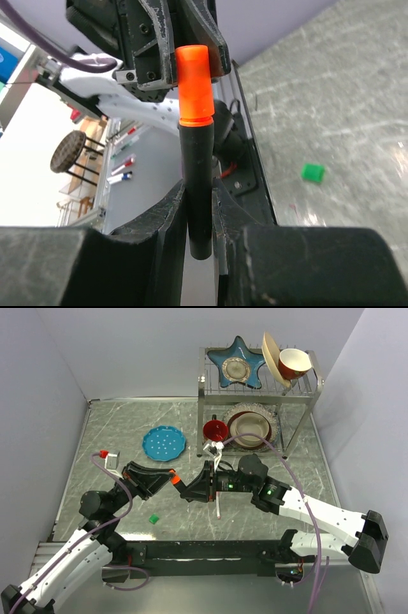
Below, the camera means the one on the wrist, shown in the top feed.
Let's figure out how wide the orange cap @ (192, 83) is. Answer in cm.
1.4 cm.
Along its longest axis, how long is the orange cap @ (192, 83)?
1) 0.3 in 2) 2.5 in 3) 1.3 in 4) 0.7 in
3
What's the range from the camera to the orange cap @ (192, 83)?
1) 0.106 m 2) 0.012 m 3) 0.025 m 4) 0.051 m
1
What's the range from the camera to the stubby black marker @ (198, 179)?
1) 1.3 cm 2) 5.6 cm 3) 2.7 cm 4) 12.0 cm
4
